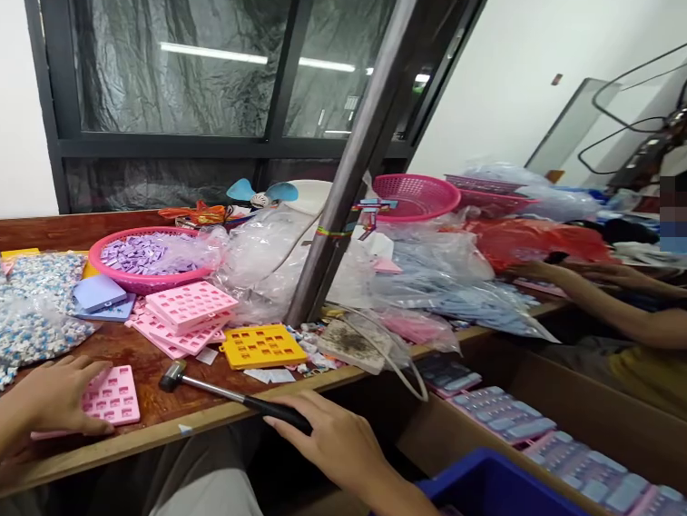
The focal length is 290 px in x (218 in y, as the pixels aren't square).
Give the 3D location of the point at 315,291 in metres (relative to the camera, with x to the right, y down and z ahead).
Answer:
(-0.044, 0.087, 0.627)

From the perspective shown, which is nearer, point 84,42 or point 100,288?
point 100,288

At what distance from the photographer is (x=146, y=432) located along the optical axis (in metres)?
0.328

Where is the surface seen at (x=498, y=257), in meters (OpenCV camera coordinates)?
(0.452, -0.012, 1.447)

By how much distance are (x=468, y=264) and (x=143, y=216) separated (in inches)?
39.69

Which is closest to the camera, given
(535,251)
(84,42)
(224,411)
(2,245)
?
(224,411)

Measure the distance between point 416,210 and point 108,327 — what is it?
137.8cm

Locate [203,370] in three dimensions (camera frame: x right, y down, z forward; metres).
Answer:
(-0.203, 0.257, 0.471)

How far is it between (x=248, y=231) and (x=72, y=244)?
554 mm

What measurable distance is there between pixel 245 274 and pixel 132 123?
2.454 ft

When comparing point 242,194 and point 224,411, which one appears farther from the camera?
point 242,194

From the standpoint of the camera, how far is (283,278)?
1.898 ft

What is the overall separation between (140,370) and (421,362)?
72.2 centimetres

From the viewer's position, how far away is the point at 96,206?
0.815m

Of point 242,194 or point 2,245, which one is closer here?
point 2,245

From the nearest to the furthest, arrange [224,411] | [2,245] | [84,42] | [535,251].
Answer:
[224,411]
[2,245]
[84,42]
[535,251]

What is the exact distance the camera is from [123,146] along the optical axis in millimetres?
643

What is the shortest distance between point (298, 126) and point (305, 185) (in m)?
0.507

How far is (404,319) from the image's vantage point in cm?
78.9

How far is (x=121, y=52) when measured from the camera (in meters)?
0.615

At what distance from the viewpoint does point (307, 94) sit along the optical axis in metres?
1.234

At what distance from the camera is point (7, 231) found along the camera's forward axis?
0.479 metres

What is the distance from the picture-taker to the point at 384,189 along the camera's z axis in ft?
5.532
